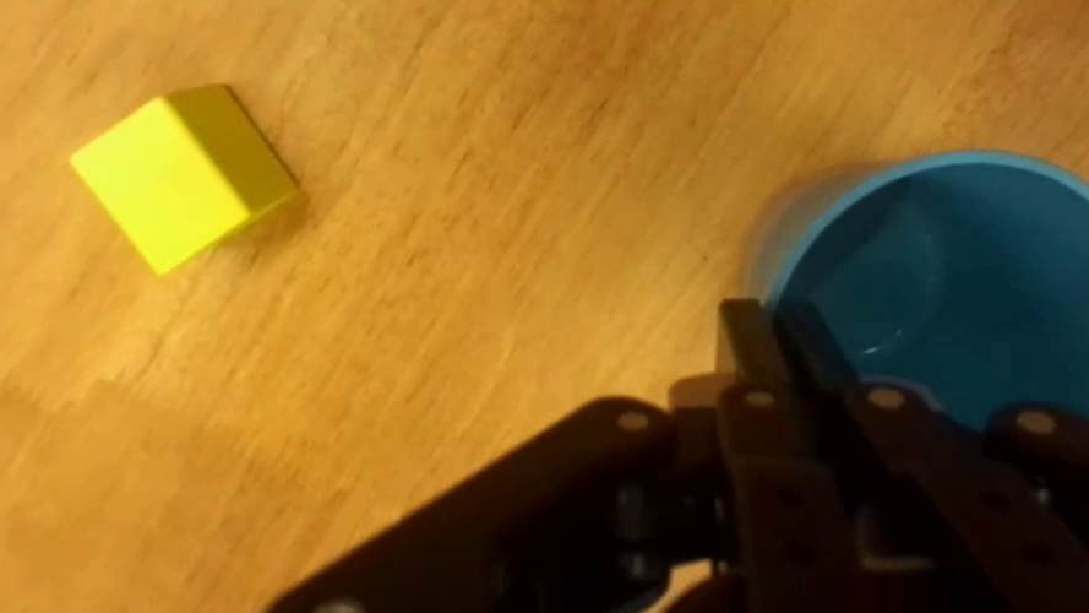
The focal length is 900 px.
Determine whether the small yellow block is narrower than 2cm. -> No
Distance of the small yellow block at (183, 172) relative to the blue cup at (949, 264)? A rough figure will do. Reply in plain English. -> Close to 19cm.
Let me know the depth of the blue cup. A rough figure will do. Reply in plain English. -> Close to 23cm.
